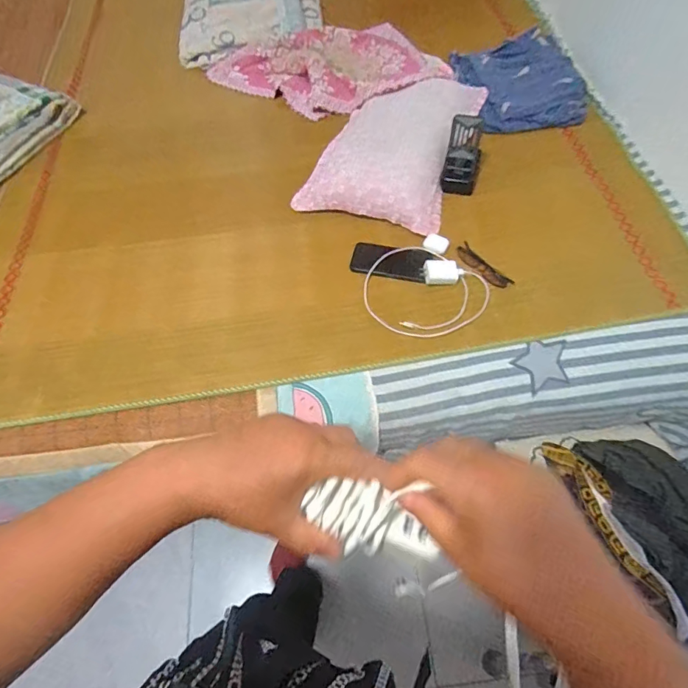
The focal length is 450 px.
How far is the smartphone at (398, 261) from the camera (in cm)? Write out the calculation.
Edges: (355, 245), (435, 258)
Real size parallel to the image plane ≈ 16.5 cm
Size in the image = √((435 - 355)² + (258 - 245)²) = 81 px
Depth = focal length · real size / size in the image = 450 · 16.5 / 81 = 91.7 cm
